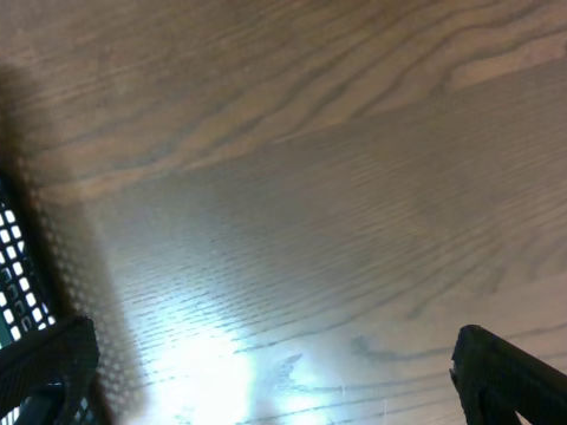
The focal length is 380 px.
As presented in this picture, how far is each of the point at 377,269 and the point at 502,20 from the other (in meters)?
0.222

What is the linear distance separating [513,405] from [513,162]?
300 millimetres

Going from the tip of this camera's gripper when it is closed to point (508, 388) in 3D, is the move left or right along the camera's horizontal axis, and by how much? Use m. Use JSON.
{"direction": "right", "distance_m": 0.047}

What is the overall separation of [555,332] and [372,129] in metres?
0.252

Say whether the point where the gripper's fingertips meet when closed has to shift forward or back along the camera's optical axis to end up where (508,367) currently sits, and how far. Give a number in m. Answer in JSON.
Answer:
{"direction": "back", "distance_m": 0.019}

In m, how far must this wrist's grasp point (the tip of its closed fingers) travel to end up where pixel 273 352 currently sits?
0.255

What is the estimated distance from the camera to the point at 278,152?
0.307m

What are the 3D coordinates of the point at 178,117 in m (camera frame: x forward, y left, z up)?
(0.296, 0.082, 0.074)

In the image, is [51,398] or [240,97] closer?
[51,398]

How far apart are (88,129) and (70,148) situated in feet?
0.068

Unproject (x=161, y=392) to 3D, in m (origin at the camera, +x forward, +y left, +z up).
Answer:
(0.332, 0.107, -0.158)

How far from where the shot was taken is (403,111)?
31.0cm

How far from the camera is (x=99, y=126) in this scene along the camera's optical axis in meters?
0.292

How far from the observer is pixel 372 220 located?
32.2 centimetres

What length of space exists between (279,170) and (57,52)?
0.191 metres

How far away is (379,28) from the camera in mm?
298

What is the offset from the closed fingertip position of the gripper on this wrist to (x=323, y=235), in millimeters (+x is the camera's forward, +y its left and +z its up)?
(226, -36, 15)

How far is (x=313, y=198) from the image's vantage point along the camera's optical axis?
31.5cm

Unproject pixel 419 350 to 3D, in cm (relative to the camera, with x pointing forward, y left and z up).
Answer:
(34.5, -12.1, -12.3)

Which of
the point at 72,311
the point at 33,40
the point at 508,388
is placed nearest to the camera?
the point at 508,388

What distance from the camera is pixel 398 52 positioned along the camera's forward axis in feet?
0.990

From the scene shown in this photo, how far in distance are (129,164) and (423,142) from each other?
0.237 m

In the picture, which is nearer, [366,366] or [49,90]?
[49,90]

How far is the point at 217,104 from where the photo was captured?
297 millimetres

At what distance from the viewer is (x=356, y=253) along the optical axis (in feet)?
1.068

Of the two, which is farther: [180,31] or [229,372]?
[229,372]

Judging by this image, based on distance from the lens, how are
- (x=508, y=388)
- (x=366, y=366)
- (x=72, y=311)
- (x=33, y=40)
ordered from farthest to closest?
(x=366, y=366)
(x=72, y=311)
(x=33, y=40)
(x=508, y=388)
